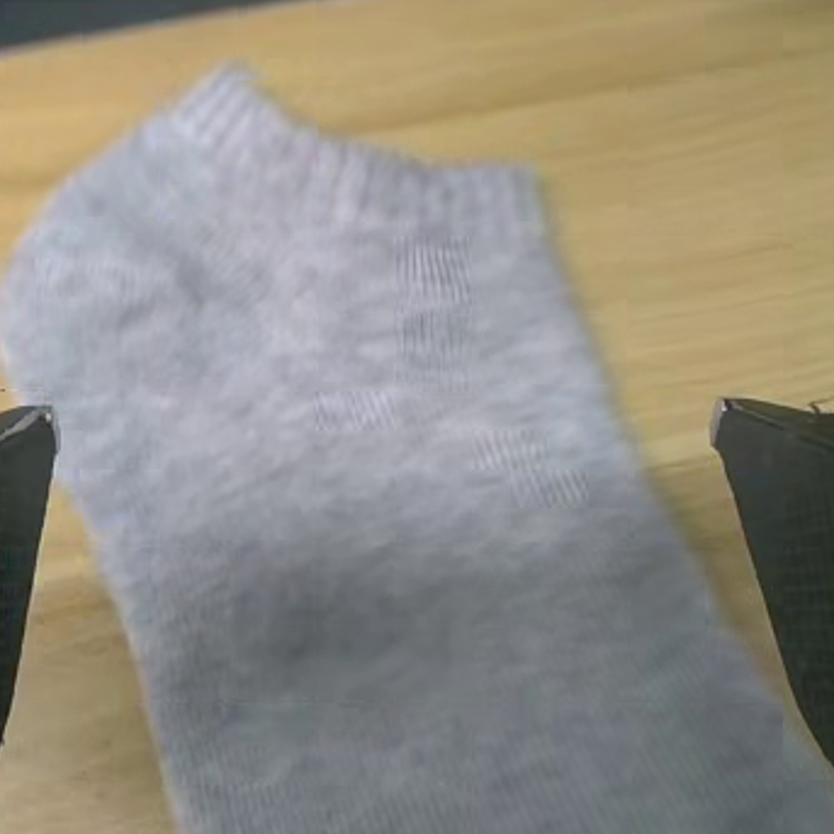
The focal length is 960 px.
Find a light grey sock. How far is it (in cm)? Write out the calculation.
Location: (365, 570)
Edge pixels: (152, 716), (641, 466)
Size in pixels = sqrt((641 - 152)**2 + (716 - 466)**2) = 549 px
True size ~ 8.2 cm
Depth = focal length * true size / size in pixels = 960 * 8.2 / 549 = 14.3 cm
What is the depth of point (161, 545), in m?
0.146
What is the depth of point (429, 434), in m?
0.150
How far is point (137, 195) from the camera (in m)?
0.166
